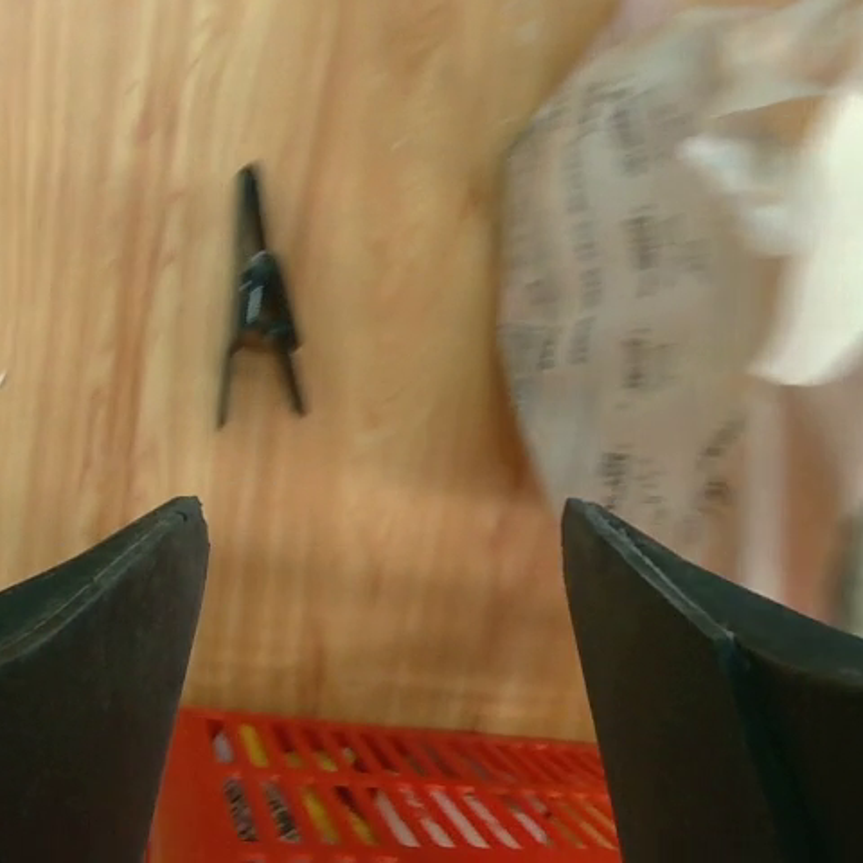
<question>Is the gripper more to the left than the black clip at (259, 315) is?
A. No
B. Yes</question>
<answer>A</answer>
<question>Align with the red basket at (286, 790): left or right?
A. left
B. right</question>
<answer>A</answer>
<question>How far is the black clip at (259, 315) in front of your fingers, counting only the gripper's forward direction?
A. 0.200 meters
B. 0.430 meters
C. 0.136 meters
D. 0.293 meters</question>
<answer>C</answer>
